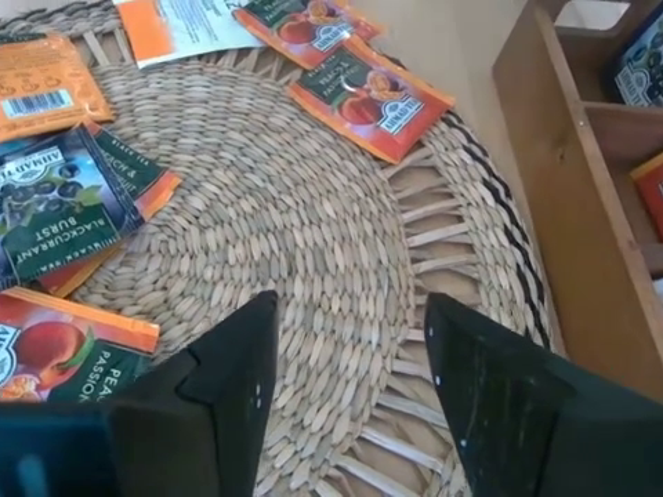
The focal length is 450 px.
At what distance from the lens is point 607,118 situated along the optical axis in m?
0.226

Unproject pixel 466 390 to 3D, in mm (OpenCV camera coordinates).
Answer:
(26, 28, 88)

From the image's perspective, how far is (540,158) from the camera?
9.27 inches

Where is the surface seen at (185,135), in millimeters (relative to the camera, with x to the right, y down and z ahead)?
(-78, -60, 237)

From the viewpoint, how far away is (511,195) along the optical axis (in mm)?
242

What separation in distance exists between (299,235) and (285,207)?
1.7cm

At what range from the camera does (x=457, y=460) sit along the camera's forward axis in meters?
0.172

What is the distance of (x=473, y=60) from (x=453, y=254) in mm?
153

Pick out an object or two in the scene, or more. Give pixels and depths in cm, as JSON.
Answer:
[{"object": "box", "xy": [589, 126], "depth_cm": 21.3}]

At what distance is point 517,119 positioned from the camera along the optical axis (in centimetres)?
25.9

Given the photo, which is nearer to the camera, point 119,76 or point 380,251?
point 380,251

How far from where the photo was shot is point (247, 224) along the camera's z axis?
0.216 metres

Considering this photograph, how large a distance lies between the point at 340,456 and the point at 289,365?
0.131ft

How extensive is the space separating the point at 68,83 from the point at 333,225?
160 mm

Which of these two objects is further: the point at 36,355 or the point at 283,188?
the point at 283,188

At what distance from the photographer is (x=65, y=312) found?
0.582 ft

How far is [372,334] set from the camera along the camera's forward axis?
0.643 ft

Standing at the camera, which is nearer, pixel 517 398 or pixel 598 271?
pixel 517 398
